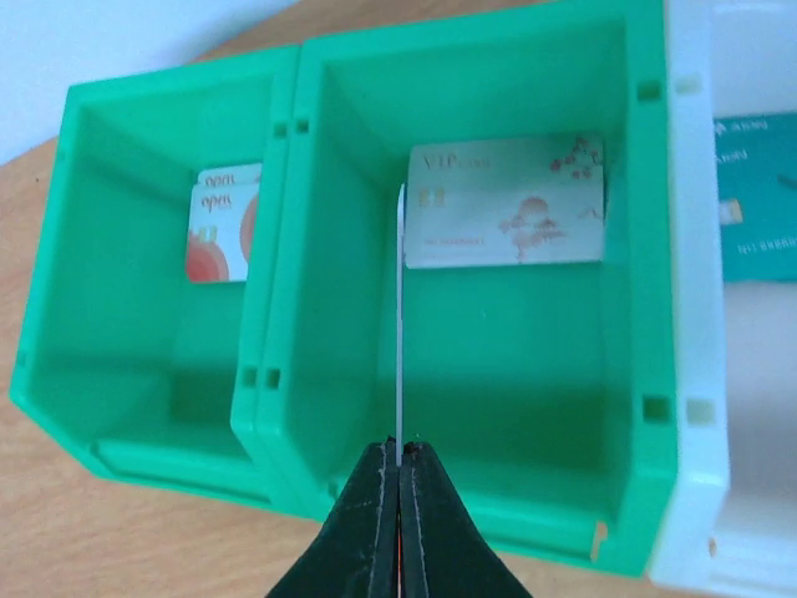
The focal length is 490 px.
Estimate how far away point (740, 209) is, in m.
0.184
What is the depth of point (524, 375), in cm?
20.8
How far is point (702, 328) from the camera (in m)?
0.124
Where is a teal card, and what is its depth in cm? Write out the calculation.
Pixel: (756, 146)
Edge pixels: (755, 115), (759, 280)
Span in pixels = sqrt((759 - 755)^2 + (280 - 115)^2) = 165 px
Physical span ≈ 6.4 cm
Depth = focal length * physical span / span in pixels = 490 * 6.4 / 165 = 19.0 cm
